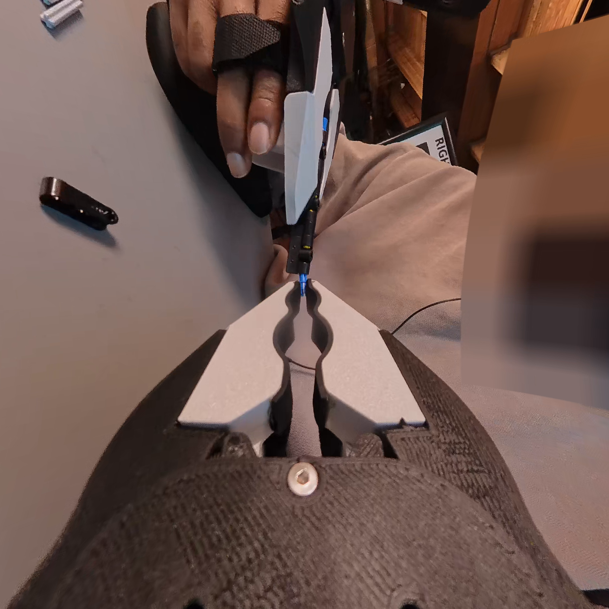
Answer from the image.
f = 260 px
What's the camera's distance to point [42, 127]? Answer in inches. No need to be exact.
4
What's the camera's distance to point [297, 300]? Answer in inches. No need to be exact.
5
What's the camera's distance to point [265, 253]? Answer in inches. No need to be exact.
12
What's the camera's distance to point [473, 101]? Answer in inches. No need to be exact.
135
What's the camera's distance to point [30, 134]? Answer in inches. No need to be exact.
4
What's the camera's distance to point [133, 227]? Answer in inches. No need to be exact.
5
